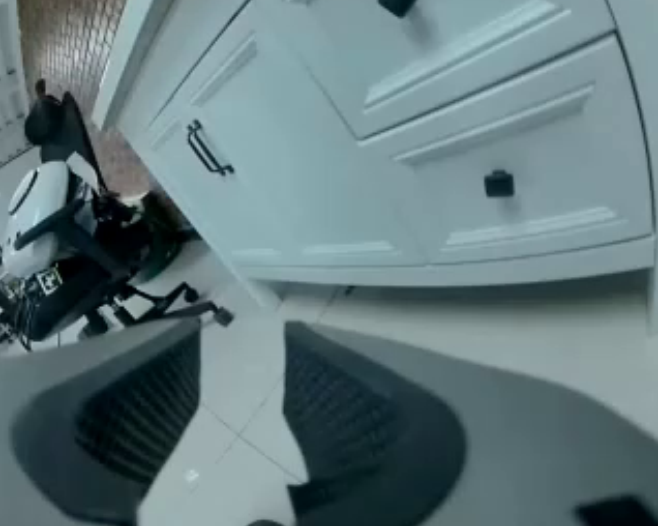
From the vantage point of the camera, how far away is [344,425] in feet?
0.294

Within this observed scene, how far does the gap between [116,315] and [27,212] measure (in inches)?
19.33

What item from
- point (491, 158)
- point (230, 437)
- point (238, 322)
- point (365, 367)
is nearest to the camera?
point (365, 367)

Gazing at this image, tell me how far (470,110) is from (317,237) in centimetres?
35.0

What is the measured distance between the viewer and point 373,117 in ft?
1.083

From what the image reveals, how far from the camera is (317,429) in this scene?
0.103 metres

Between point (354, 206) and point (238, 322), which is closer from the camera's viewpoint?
point (354, 206)

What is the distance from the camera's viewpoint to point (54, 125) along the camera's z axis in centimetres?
79.8

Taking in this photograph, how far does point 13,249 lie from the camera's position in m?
0.625

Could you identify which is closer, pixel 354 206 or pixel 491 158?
pixel 491 158

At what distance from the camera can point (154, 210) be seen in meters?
1.904

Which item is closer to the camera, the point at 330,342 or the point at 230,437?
the point at 330,342

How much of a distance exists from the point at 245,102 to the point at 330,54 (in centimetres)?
16.7

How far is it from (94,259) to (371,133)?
0.868m

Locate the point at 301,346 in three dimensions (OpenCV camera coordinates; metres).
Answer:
(-0.008, 0.027, 0.105)

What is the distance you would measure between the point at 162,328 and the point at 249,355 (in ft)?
2.851

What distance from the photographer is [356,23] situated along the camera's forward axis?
0.822 ft

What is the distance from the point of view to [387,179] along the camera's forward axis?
0.396 m

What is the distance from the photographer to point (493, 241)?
395 millimetres

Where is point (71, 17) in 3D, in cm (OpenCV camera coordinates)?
(-128.3, -117.9, 88.6)

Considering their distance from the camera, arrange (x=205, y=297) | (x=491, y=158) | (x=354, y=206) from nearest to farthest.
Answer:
(x=491, y=158) → (x=354, y=206) → (x=205, y=297)

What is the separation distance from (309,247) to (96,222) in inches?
27.56

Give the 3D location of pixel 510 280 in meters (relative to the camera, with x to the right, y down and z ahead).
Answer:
(0.248, 0.034, 0.434)
